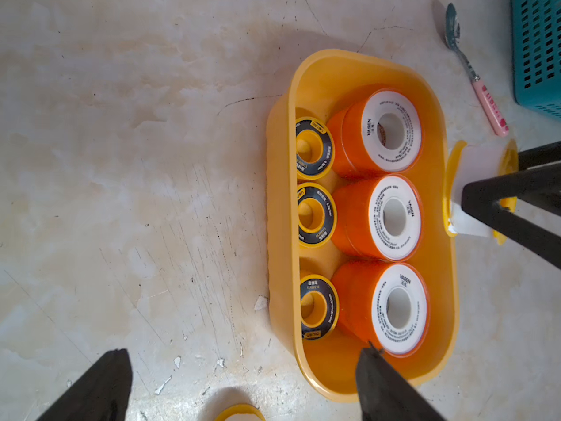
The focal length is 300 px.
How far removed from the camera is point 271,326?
0.832 feet

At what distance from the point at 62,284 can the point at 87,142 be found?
9.7 centimetres

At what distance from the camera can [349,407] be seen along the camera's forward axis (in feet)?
0.983

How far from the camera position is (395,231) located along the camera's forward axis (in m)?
0.281

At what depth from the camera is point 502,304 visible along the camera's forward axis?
1.371 feet

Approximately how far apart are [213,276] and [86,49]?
19.2 cm

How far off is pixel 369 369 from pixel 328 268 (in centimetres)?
20.3

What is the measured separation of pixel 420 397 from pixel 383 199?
19.8cm

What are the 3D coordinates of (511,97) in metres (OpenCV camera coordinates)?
(0.317, -0.149, 0.466)

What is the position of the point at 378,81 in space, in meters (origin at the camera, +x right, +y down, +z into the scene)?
(0.084, -0.108, 0.277)

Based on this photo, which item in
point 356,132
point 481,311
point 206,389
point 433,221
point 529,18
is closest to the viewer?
point 206,389

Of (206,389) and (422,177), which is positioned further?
(422,177)

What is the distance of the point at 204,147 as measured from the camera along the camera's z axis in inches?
9.57

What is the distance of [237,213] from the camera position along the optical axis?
25.5cm

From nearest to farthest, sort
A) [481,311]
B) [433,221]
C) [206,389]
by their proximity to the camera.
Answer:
[206,389] → [433,221] → [481,311]

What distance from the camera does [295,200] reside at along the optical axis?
0.676ft

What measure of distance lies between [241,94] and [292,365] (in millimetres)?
232

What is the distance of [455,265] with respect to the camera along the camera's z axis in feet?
0.922

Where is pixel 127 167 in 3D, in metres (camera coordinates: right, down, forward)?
(-0.118, -0.031, 0.212)

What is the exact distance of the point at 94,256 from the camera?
0.648ft

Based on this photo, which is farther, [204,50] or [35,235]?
[204,50]

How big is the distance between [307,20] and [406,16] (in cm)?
14.6

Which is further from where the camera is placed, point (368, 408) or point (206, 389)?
point (206, 389)
